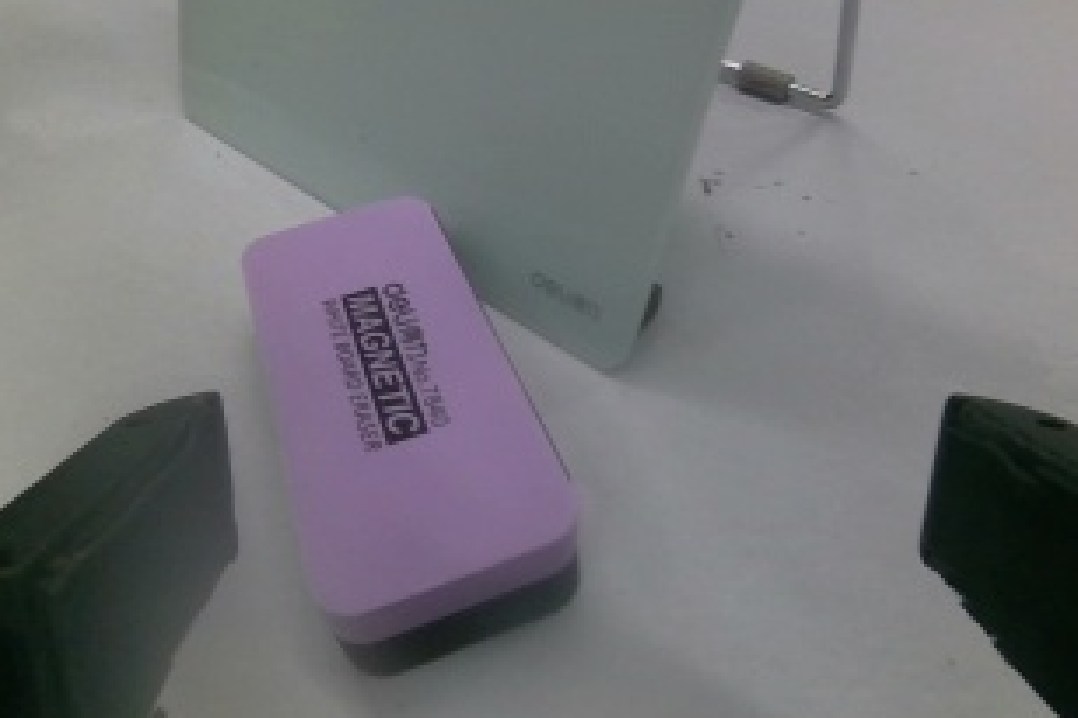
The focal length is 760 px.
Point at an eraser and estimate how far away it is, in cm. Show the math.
Position in the image: (428, 481)
Opposite edges: (288, 465), (523, 396)
Span in the image = sqrt((523 - 288)^2 + (465 - 396)^2) = 245 px
Physical span ≈ 4.8 cm
Depth = focal length * physical span / span in the image = 760 * 4.8 / 245 = 14.9 cm
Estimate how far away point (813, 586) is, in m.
0.152
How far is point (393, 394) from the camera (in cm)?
15.7
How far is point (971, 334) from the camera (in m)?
0.190
